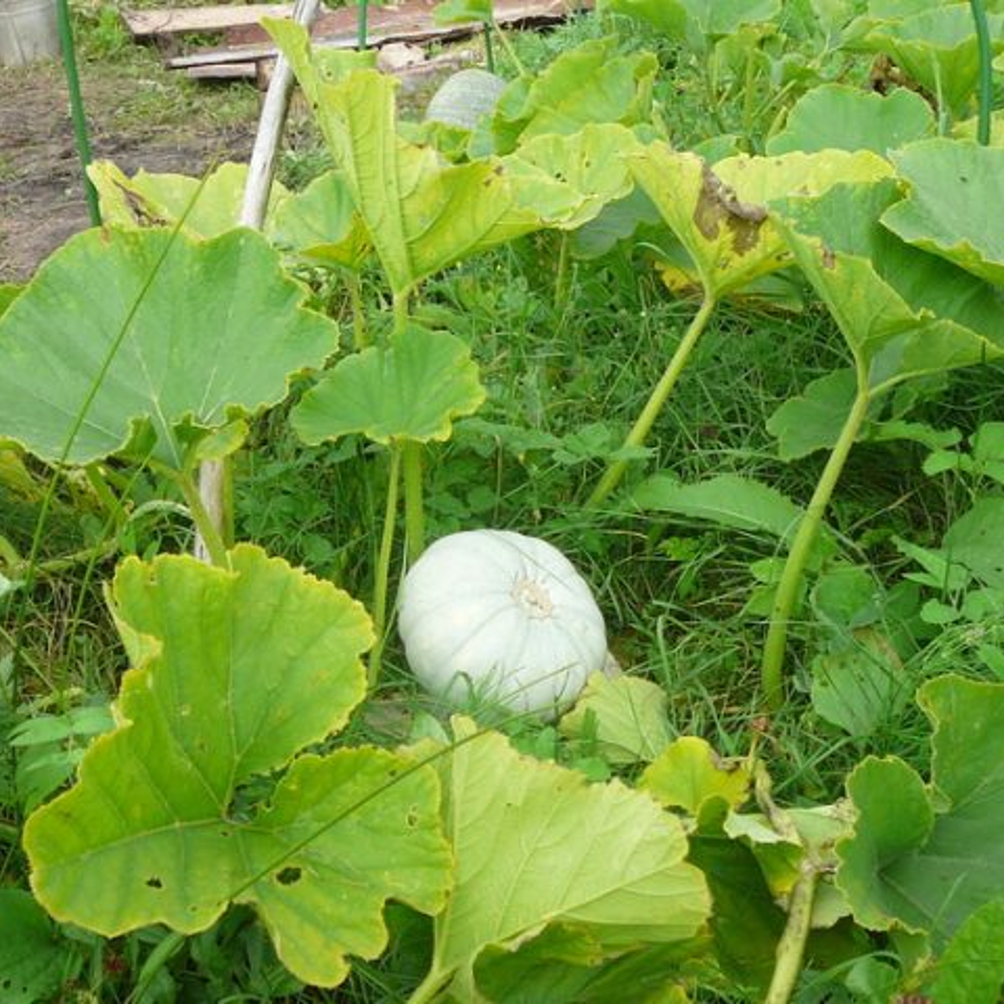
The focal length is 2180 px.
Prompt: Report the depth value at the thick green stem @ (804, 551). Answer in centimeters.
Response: 246.1

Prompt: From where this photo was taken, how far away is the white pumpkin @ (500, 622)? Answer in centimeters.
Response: 244.2

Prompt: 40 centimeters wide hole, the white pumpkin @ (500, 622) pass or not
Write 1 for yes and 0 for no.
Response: 1

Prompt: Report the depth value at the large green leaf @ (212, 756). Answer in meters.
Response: 2.053

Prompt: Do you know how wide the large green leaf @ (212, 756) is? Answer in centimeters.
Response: 38.6

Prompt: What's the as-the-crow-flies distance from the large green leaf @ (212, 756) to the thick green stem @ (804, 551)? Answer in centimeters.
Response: 75.8

